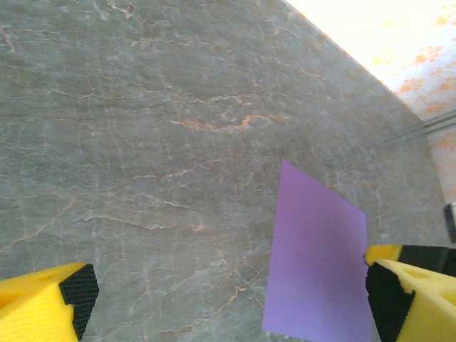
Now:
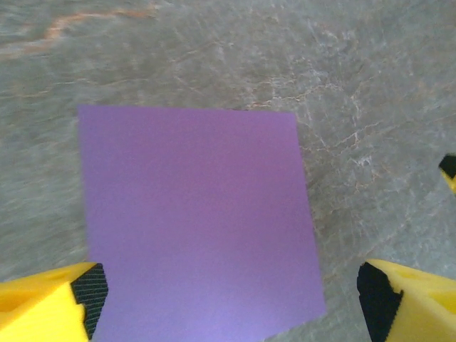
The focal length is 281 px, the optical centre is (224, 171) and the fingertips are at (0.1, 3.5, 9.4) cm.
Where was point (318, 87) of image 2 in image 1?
[359, 182]
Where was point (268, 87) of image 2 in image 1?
[335, 176]
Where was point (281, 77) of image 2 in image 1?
[341, 170]
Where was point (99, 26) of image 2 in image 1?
[263, 123]
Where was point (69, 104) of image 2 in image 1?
[249, 163]
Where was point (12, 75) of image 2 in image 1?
[228, 142]
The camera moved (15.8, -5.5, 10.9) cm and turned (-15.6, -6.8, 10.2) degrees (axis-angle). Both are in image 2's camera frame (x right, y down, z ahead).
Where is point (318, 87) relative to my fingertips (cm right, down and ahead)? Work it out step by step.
Same point in image 1: (359, 182)
Lens distortion: small
Corrected for the turn = (359, 182) rotated by (15.6, 6.8, -10.2) degrees = (402, 72)
Disparity in x = 402 - 318 = 84 px
Pixels from centre = 402 - 224 = 178 px
Depth = (focal length × move right - pixels from centre × move ahead) / disparity = (281 × 15.8 - 178 × 10.9) / 84 = (4439.8 - 1940.2) / 84 = 2499.6 / 84 = 29.8 cm
Right of the camera = (x - centre x) × depth / focal length = (318 - 224) × 29.8 / 281 = 10.0 cm
Down from the camera = (y - centre y) × depth / focal length = (87 - 171) × 29.8 / 281 = -8.9 cm
From the fingertips = (right, down, depth) - fingertips = (10.0, -8.9, 29.8) - (0.1, 3.5, 9.4) = (9.9, -12.4, 20.4) cm
Would closing now pinch that exact spot? no
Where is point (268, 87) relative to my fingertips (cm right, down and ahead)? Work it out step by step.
Same point in image 1: (335, 176)
Lens distortion: small
Corrected for the turn = (335, 176) rotated by (15.6, 6.8, -10.2) degrees = (374, 71)
Disparity in x = 374 - 268 = 106 px
Pixels from centre = 374 - 224 = 150 px
Depth = (focal length × move right - pixels from centre × move ahead) / disparity = (281 × 15.8 - 150 × 10.9) / 106 = (4439.8 - 1635) / 106 = 2804.8 / 106 = 26.5 cm
Right of the camera = (x - centre x) × depth / focal length = (268 - 224) × 26.5 / 281 = 4.1 cm
Down from the camera = (y - centre y) × depth / focal length = (87 - 171) × 26.5 / 281 = -7.9 cm
From the fingertips = (right, down, depth) - fingertips = (4.1, -7.9, 26.5) - (0.1, 3.5, 9.4) = (4.0, -11.4, 17.1) cm
Would closing now pinch that exact spot? no
